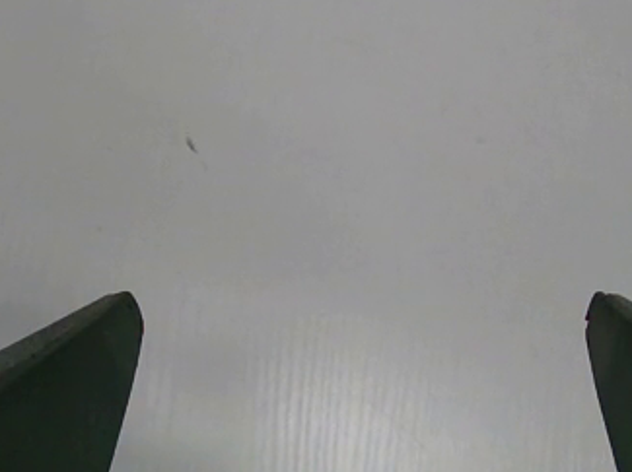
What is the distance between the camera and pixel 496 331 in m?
0.338

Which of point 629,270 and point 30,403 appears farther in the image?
point 629,270

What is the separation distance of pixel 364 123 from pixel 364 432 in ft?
0.428

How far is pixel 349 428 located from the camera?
1.027 feet

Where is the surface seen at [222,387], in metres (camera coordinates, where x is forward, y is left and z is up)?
(0.303, 0.037, -0.059)

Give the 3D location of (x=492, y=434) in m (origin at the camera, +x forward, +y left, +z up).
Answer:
(0.328, -0.074, -0.085)

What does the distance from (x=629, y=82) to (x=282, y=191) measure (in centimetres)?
19.0

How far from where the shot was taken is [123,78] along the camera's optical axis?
1.033 ft

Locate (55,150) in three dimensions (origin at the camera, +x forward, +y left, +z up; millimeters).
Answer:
(303, 100, 32)

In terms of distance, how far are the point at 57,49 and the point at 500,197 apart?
0.647ft

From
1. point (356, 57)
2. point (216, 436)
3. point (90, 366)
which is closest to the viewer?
point (90, 366)

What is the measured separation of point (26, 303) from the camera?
290 millimetres

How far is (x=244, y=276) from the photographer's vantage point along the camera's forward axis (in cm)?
31.3

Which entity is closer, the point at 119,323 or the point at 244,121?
the point at 119,323

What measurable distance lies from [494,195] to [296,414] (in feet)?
0.432

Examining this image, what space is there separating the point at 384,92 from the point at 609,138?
11.8 centimetres

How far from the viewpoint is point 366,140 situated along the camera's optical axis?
338 millimetres

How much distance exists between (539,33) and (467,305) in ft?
0.462

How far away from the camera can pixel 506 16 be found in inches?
14.54

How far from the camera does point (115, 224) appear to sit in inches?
11.94

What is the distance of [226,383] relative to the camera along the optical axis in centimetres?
30.4

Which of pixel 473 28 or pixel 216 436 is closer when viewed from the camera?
pixel 216 436

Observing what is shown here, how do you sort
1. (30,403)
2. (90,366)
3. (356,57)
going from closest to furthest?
(30,403) → (90,366) → (356,57)
